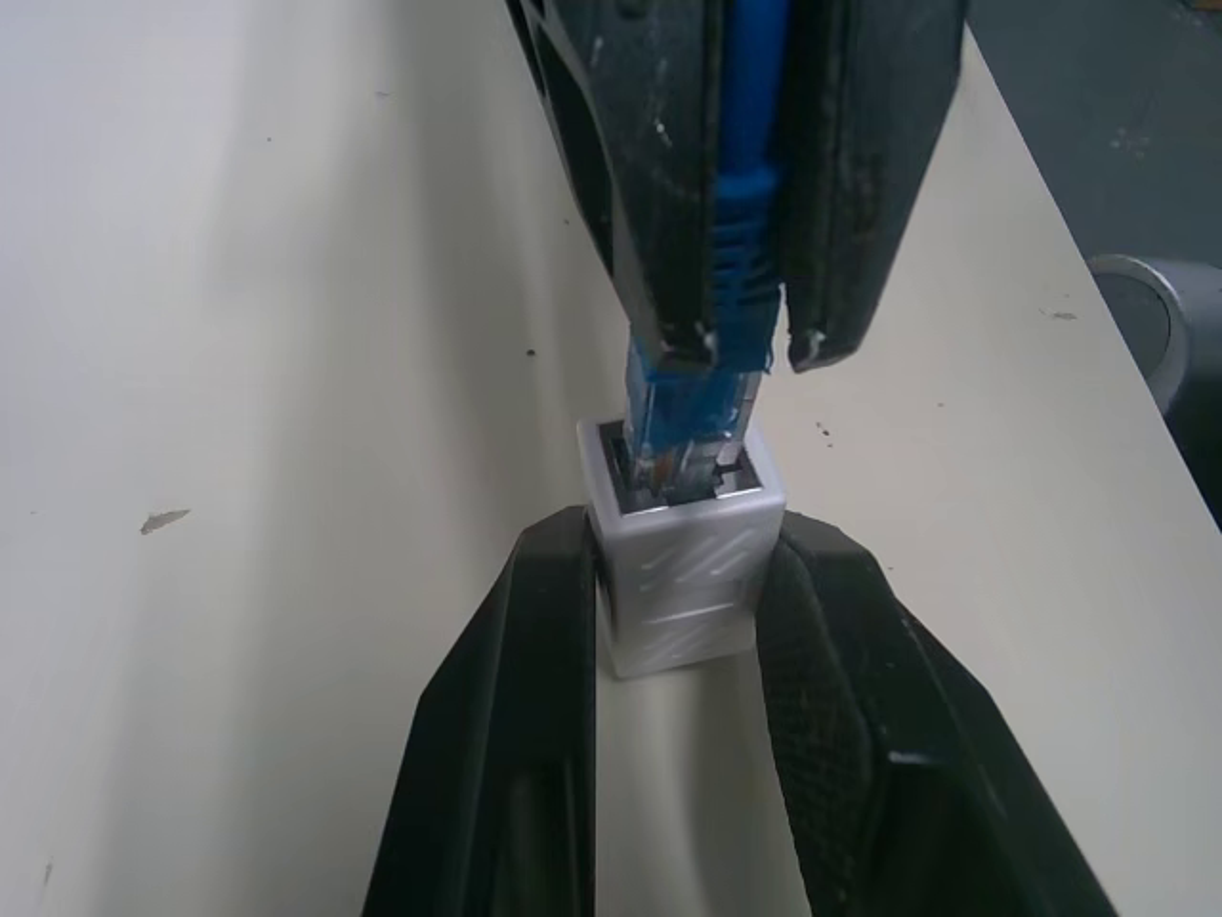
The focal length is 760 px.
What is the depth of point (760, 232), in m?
0.06
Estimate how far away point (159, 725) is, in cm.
10.0
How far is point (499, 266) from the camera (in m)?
0.14
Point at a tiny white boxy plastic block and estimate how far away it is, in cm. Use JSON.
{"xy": [684, 564], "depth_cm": 8.4}
